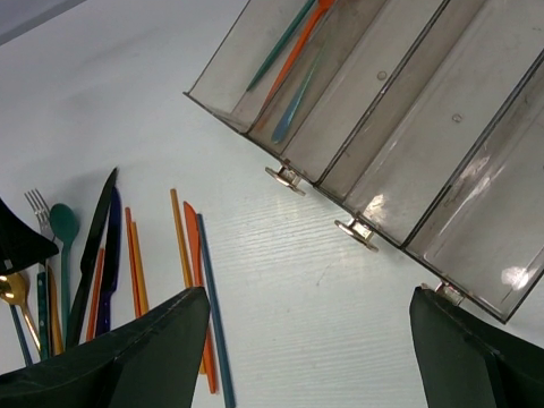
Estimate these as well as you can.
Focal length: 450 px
If the thin teal utensil located at (296, 22) were picked up and set down at the black knife located at (77, 315), it would have traveled across the image to the left.
Looking at the image, the black knife located at (77, 315) is positioned relative to the thin teal utensil located at (296, 22) in this vertical direction: down.
